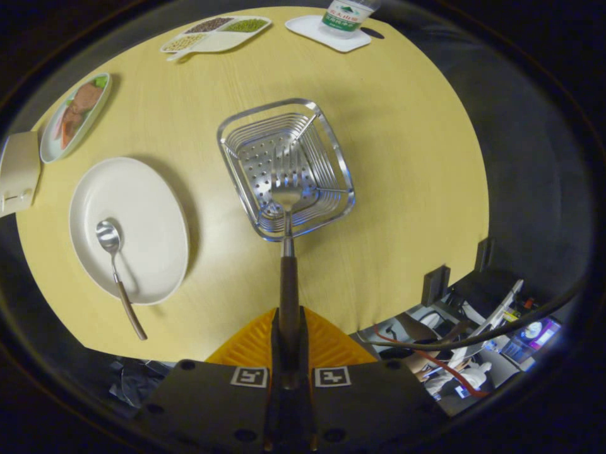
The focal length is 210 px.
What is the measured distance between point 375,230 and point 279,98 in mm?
229

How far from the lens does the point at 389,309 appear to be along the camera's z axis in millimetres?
298

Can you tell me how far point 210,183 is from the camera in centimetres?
21.3

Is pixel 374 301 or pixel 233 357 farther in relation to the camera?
pixel 374 301

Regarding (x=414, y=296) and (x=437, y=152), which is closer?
(x=437, y=152)

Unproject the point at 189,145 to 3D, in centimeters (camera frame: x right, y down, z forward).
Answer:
(-13.1, -11.1, 20.0)

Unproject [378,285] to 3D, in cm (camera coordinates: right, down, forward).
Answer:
(11.1, 9.7, 27.9)

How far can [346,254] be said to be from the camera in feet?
0.842

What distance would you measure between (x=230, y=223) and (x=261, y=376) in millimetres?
193

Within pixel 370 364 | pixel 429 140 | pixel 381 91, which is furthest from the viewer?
pixel 429 140

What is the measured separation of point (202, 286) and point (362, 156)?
0.904 ft

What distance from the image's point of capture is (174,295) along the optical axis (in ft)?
0.746

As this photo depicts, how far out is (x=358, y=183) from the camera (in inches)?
9.53

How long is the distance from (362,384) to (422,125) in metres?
0.353

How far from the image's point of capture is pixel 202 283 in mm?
231

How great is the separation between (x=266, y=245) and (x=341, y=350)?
17.0 cm

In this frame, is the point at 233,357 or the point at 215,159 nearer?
the point at 233,357

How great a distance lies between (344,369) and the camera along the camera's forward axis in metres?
0.062

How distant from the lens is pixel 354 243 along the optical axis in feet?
0.839

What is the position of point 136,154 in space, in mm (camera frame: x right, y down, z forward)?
(-210, -111, 184)

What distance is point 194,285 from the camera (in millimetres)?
230

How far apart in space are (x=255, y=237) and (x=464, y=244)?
375 mm

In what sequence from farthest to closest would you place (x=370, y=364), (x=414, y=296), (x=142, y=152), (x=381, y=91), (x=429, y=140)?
(x=414, y=296) > (x=429, y=140) > (x=381, y=91) > (x=142, y=152) > (x=370, y=364)
